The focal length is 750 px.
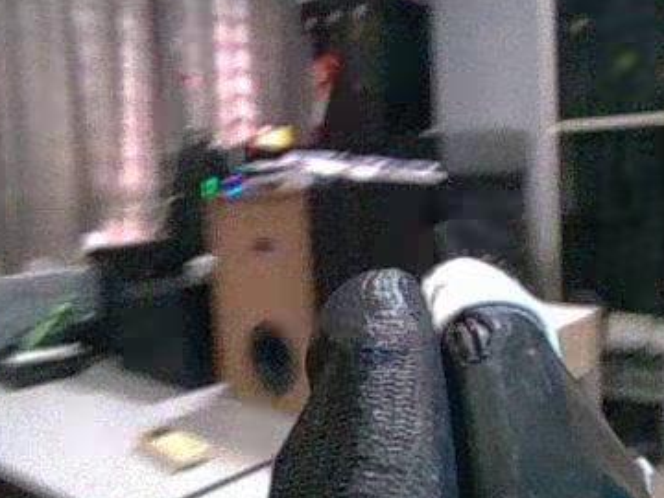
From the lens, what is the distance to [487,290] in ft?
0.29

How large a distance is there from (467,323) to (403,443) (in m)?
0.02

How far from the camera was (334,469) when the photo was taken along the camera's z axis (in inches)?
2.48

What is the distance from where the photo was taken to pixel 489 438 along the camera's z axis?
67 mm

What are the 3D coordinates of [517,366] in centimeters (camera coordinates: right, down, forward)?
(1.9, 1.2, 7.5)

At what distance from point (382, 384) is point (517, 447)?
1.3cm

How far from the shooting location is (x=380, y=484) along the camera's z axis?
2.38 inches

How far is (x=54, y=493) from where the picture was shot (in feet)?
3.05

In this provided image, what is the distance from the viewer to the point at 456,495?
0.208 ft

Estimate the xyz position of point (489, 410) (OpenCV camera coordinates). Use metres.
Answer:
(0.015, 0.015, 0.070)

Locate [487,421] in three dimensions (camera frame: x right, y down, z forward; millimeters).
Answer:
(14, 16, 69)

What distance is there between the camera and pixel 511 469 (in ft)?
0.21

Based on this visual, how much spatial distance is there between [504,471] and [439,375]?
0.048 feet

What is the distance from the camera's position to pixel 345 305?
3.43 inches

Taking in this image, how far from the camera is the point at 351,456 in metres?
0.06
